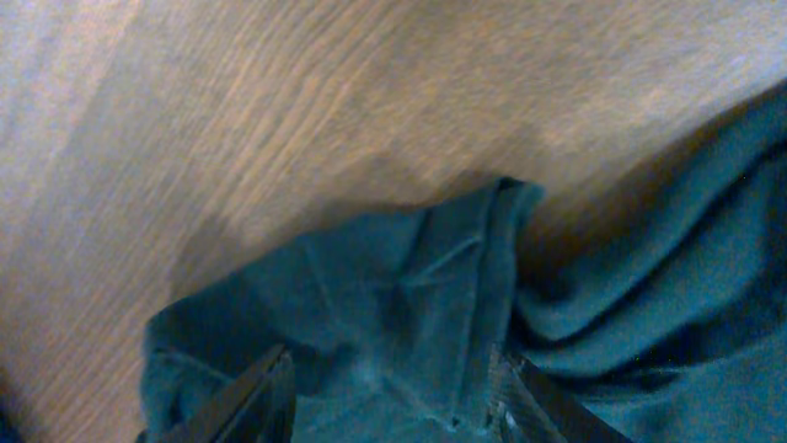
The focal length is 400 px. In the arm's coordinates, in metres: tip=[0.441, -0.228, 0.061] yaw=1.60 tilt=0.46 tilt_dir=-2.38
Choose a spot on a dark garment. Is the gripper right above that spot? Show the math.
Dark garment: at (389, 295)
Going straight down, the gripper lands at: (431, 307)
Offset right in the picture ≈ -0.017 m
Offset up in the picture ≈ 0.001 m
Picture right, in the arm's axes = (cos(yaw), sin(yaw)) = (cos(1.60), sin(1.60)) = (-0.029, 1.000)
Picture up, in the arm's axes = (-sin(yaw), cos(yaw)) = (-1.000, -0.029)
Move = offset right * picture right + offset up * picture up = -0.017 * (-0.029, 1.000) + 0.001 * (-1.000, -0.029) = (-0.001, -0.017) m
New position = tip + move = (0.441, -0.228) + (-0.001, -0.017) = (0.440, -0.245) m
Length of the move = sqrt((-0.001)^2 + (-0.017)^2) = 0.017 m
Lined up (within 0.02 m)? 0.017 < 0.02, so yes
